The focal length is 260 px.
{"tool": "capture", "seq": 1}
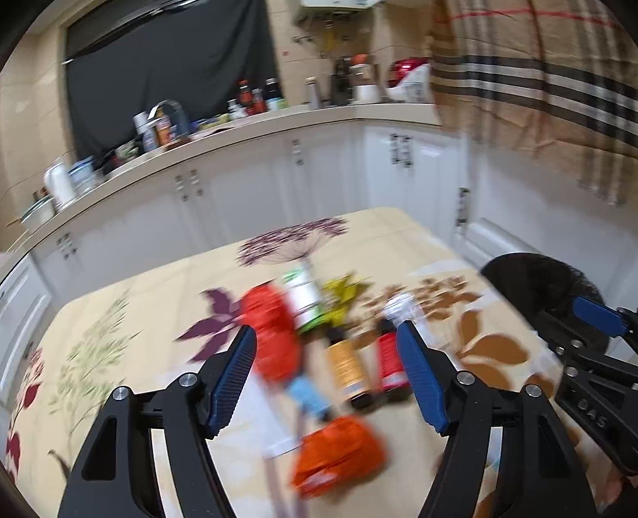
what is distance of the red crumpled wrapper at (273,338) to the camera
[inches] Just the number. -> 7.5
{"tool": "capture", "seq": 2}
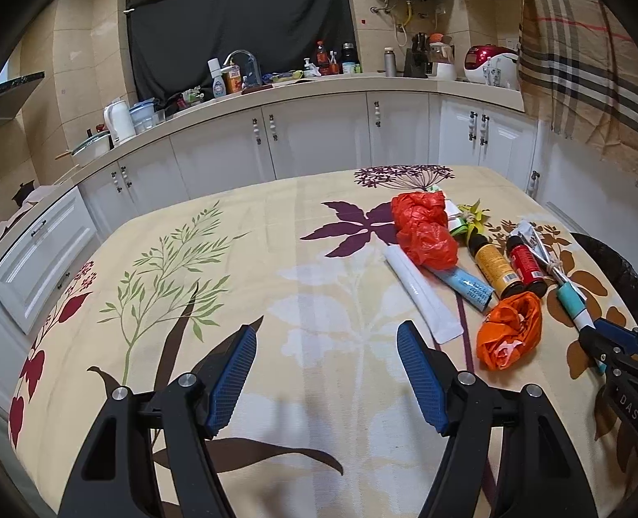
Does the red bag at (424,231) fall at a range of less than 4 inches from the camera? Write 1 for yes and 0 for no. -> 0
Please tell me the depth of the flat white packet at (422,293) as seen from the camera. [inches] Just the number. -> 7.2
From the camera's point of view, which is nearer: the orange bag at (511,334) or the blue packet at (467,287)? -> orange bag
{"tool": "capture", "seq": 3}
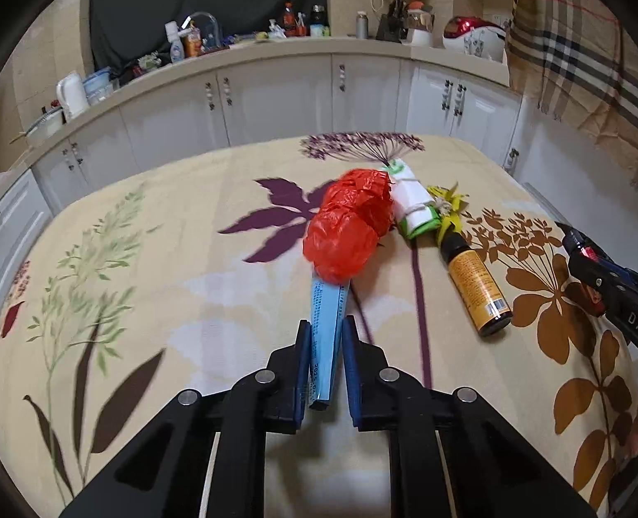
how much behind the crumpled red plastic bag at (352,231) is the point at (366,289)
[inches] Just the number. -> 1.0
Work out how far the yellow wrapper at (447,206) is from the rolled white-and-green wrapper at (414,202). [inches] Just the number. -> 1.2
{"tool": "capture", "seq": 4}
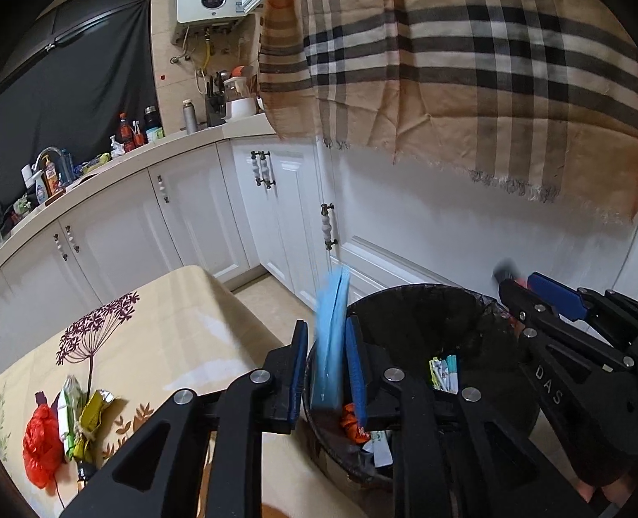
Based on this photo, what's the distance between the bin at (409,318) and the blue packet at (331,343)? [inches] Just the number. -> 10.9
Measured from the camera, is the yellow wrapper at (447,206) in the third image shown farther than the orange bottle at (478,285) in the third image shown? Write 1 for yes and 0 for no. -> 1
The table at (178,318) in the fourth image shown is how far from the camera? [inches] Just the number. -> 9.2
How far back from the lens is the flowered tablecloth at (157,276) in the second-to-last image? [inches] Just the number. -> 6.7
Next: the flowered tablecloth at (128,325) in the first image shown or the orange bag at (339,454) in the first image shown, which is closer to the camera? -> orange bag
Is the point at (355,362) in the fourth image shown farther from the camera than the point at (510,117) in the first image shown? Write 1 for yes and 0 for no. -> 0
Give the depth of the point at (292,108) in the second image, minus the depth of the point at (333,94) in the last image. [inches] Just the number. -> 22.7
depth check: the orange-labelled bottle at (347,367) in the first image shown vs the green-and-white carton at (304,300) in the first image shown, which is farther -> green-and-white carton
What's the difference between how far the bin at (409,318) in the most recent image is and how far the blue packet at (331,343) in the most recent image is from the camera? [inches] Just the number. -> 9.4
